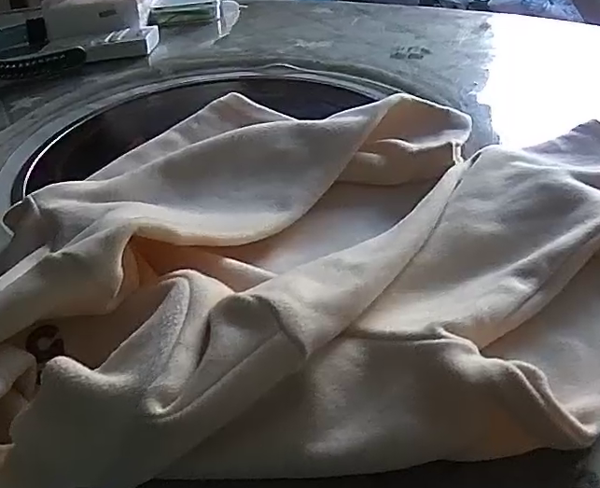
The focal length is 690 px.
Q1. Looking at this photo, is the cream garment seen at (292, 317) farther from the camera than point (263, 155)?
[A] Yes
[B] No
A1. [B] No

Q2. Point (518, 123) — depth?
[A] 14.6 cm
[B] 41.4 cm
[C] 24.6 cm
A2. [B] 41.4 cm

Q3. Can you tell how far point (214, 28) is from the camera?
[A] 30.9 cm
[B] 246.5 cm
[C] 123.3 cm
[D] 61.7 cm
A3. [D] 61.7 cm

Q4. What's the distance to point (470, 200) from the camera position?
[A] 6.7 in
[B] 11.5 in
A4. [B] 11.5 in

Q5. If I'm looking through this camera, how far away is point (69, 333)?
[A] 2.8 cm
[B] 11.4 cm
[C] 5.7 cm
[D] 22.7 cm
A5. [D] 22.7 cm

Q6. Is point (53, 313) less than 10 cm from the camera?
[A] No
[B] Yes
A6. [A] No

